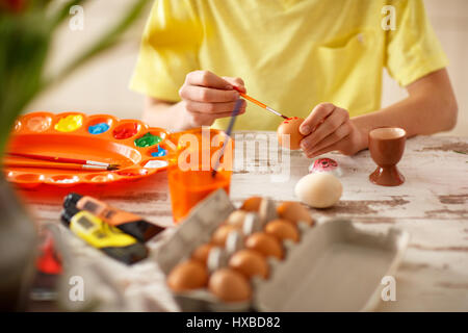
Determine the physical width of the orange plastic cup @ (198, 168). I need it in inches. Digits only. 2.8
how long the wooden egg cup @ (387, 155) in real life
I need it in inches. Digits only. 2.8
How long is the orange watercolor palette, as best you can tell (inches)? Digits only. 8.7
Determine the distance from the paintbrush @ (55, 165) to the wooden egg cup @ (387, 155). I need it in inches. Digits only. 16.4
what is distance of the orange watercolor palette to the camera
I need it in inches. Digits only. 44.1
For the wooden egg cup @ (387, 155) and the egg carton @ (303, 264), whose distance to the camera is larger? wooden egg cup
